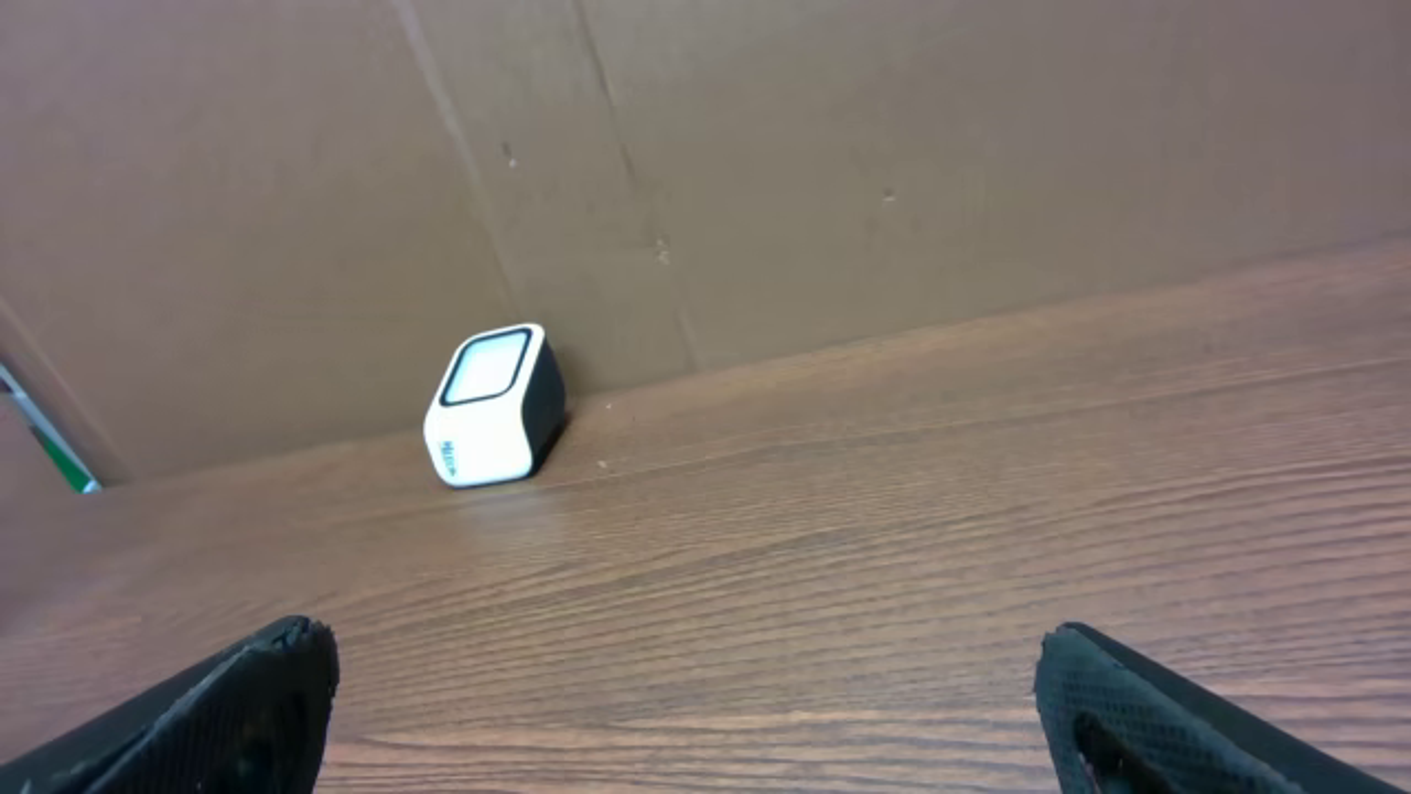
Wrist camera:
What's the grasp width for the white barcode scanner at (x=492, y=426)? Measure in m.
The white barcode scanner at (x=492, y=426): about 0.118 meters.
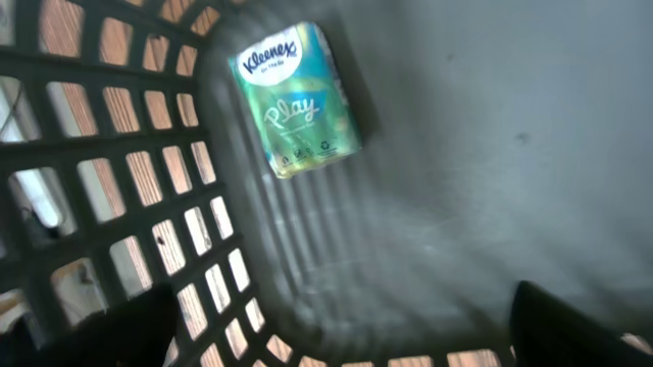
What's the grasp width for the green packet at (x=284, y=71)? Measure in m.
The green packet at (x=284, y=71): about 0.051 meters.
